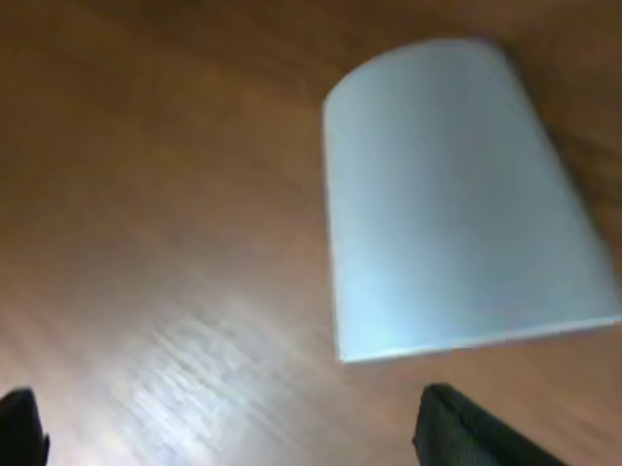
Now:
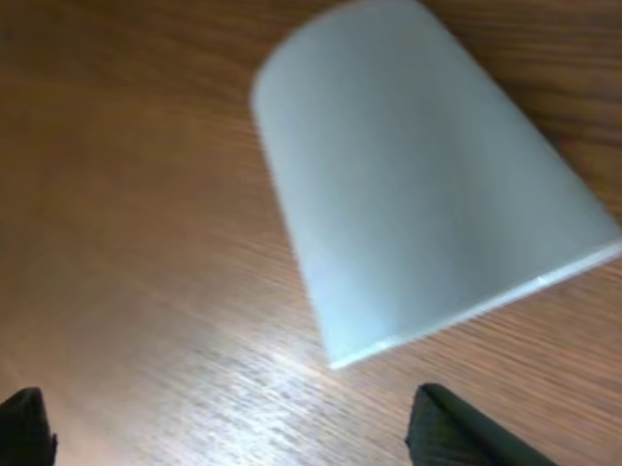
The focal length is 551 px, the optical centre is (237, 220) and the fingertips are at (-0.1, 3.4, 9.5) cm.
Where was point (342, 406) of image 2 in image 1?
[330, 396]
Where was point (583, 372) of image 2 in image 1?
[568, 413]
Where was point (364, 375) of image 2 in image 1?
[362, 374]
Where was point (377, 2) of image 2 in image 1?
[465, 45]
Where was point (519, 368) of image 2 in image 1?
[510, 397]
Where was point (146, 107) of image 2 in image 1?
[203, 72]
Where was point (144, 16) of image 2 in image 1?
out of view
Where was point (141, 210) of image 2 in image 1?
[173, 169]
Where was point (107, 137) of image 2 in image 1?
[155, 91]
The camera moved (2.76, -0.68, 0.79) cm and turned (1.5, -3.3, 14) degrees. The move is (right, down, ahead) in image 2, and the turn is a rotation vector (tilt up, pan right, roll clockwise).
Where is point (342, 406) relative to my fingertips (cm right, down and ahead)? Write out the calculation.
Same point in image 1: (330, 396)
Lens distortion: small
With the camera's turn undone = (330, 396) rotated by (-1.5, 3.3, -14) degrees = (406, 382)
Parallax in x = 406 − 342 = 64 px
Pixels from centre = 406 − 237 = 169 px
Depth = (focal length × move right − pixels from centre × move ahead) / parallax = (551 × 2.76 − 169 × 0.79) / 64 = (1520.76 − 133.51) / 64 = 1387.25 / 64 = 21.7 cm
Right of the camera = (x − centre x) × depth / focal length = (342 − 237) × 21.7 / 551 = 4.1 cm
Down from the camera = (y − centre y) × depth / focal length = (406 − 220) × 21.7 / 551 = 7.3 cm
Offset = (right, down, depth) − fingertips = (4.1, 7.3, 21.7) − (-0.1, 3.4, 9.5) = (4.2, 3.9, 12.2) cm
Would closing now pinch that exact spot? no
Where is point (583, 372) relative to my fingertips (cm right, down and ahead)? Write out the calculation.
Same point in image 1: (568, 413)
Lens distortion: small
With the camera's turn undone = (568, 413) rotated by (-1.5, 3.3, -14) degrees = (657, 343)
Parallax in x = 657 − 583 = 74 px
Pixels from centre = 657 − 237 = 420 px
Depth = (focal length × move right − pixels from centre × move ahead) / parallax = (551 × 2.76 − 420 × 0.79) / 74 = (1520.76 − 331.8) / 74 = 1188.96 / 74 = 16.1 cm
Right of the camera ≈ 10.3 cm
Down from the camera ≈ 4.5 cm
Offset = (right, down, depth) − fingertips = (10.3, 4.5, 16.1) − (-0.1, 3.4, 9.5) = (10.4, 1.1, 6.6) cm
Would closing now pinch that exact spot? no
